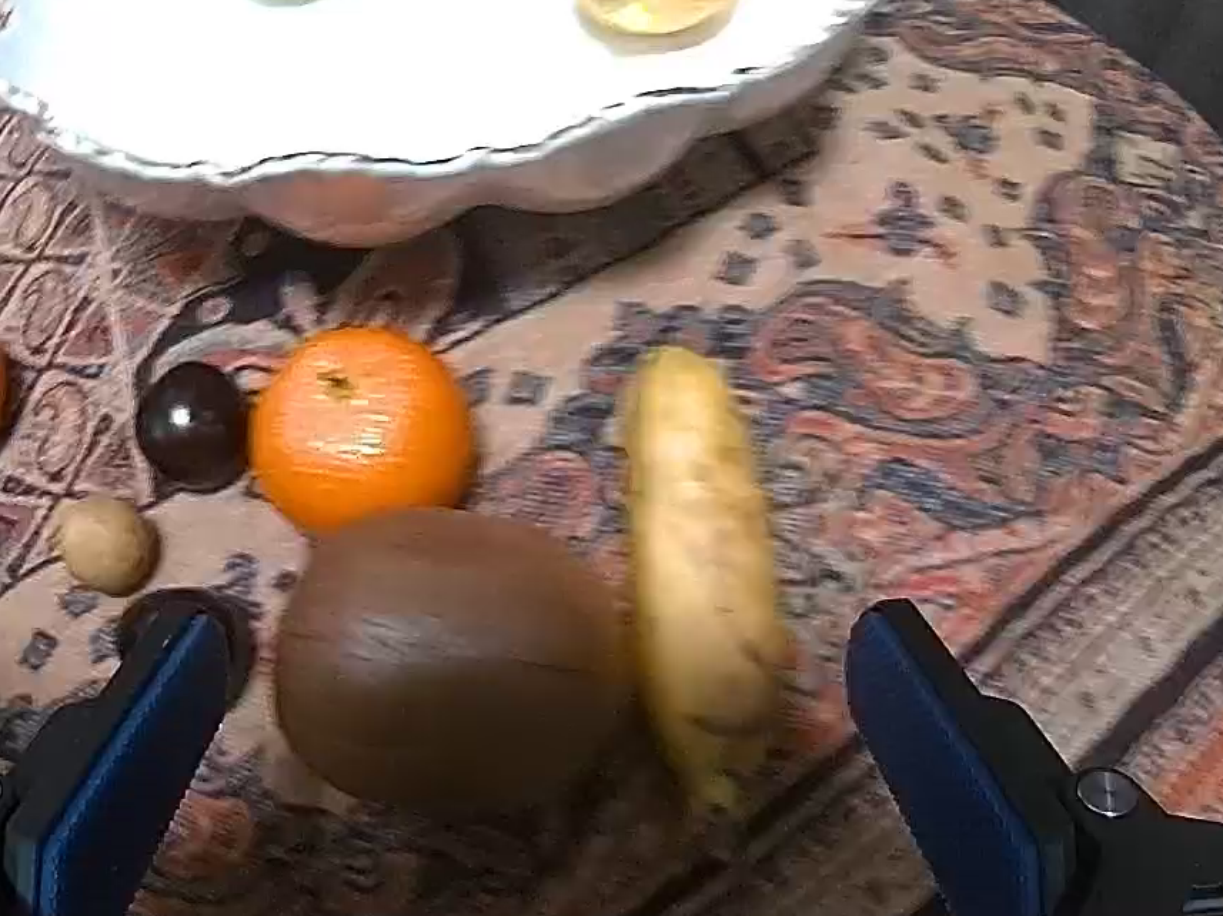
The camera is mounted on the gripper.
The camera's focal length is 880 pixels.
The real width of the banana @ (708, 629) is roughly 27 millimetres.
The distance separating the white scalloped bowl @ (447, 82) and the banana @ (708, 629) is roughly 182 millimetres.
